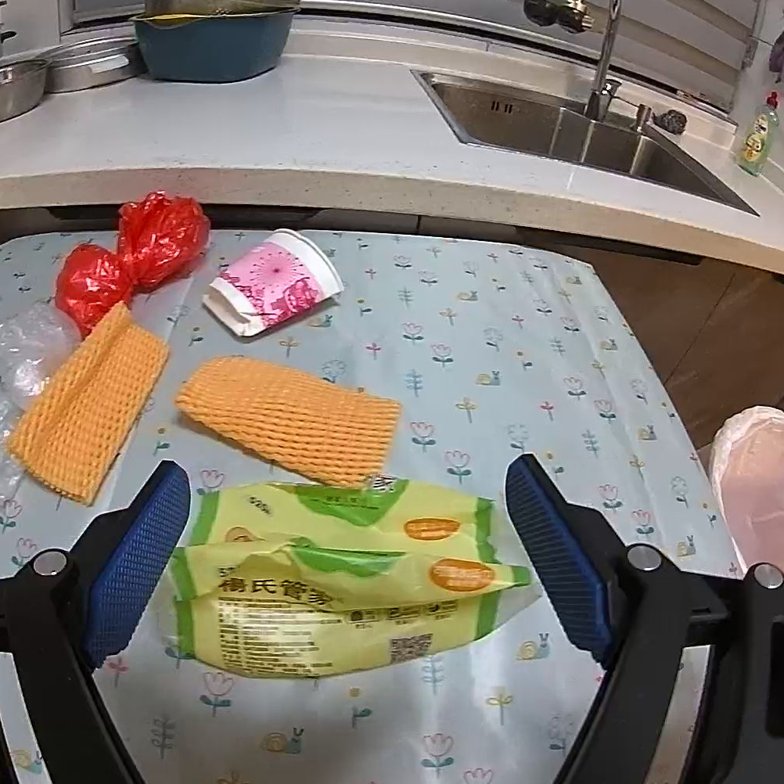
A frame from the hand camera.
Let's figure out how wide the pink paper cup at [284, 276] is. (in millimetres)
95

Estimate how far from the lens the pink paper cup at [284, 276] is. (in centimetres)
36.5

